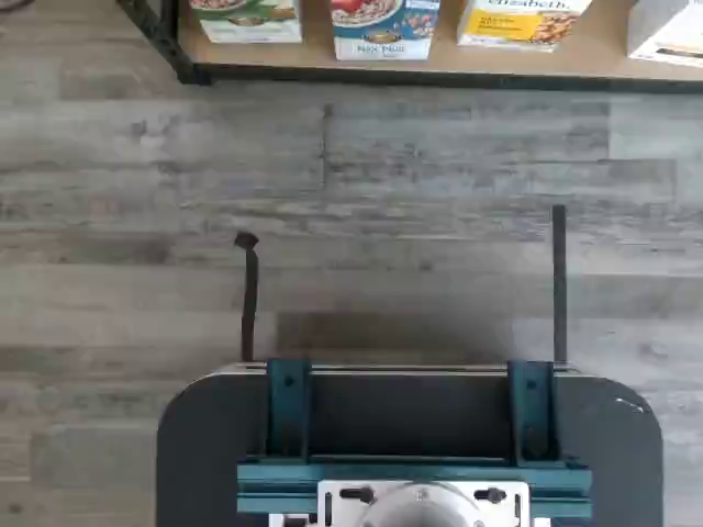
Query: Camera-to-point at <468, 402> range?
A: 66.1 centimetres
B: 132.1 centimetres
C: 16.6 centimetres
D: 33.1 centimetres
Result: A
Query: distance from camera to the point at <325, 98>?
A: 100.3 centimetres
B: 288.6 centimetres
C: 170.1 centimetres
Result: A
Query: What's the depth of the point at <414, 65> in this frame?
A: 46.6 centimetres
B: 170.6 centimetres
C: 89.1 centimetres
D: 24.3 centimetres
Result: C
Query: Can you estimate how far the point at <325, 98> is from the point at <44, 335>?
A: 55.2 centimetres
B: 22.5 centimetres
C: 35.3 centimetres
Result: A
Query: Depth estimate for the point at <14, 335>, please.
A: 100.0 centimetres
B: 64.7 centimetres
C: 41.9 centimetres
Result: A
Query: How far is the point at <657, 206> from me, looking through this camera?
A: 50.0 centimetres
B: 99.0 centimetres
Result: B
